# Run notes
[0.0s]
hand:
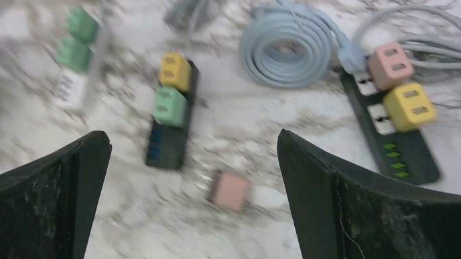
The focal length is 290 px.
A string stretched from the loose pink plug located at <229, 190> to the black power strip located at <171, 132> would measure 108 mm.
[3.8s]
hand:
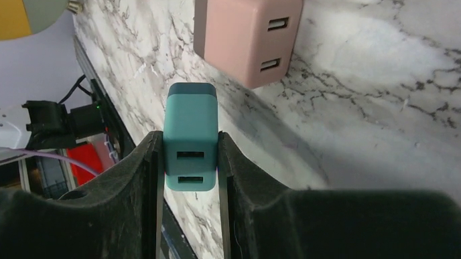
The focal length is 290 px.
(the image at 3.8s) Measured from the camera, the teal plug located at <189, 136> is 131 mm away.
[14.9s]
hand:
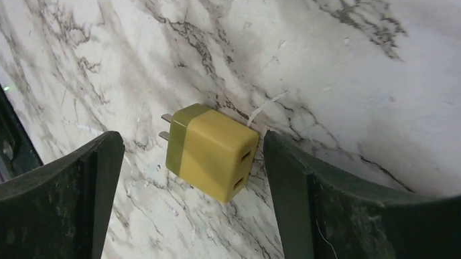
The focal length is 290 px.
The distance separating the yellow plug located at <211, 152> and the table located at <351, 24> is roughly 89 mm.
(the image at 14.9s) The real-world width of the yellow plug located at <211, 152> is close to 51 mm.
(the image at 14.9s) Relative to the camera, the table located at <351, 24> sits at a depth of 121 mm.
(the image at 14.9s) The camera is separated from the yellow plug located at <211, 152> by 153 mm.
